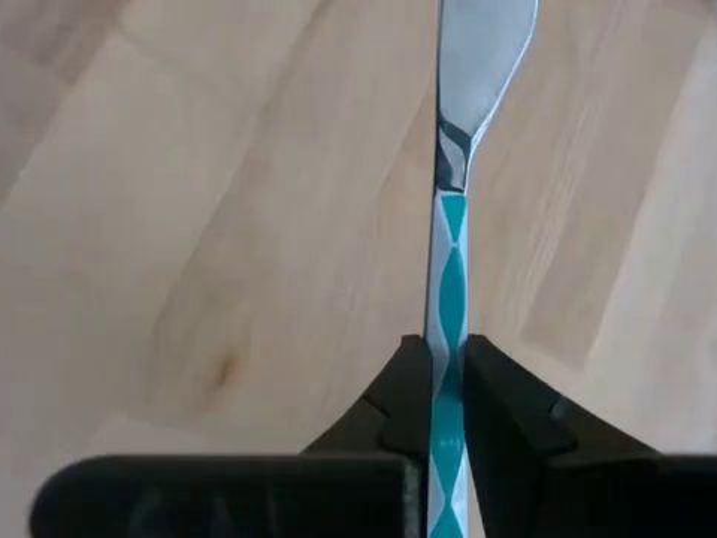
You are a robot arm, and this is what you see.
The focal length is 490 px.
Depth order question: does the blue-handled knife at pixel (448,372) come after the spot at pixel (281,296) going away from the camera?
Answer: no
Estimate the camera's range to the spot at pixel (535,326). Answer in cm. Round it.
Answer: 21 cm
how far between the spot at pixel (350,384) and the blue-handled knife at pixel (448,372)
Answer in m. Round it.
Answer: 0.08 m
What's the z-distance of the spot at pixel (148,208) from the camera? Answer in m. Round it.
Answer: 0.14 m
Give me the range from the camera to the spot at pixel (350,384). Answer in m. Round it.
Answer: 0.17 m
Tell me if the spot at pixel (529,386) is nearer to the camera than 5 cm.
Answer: no
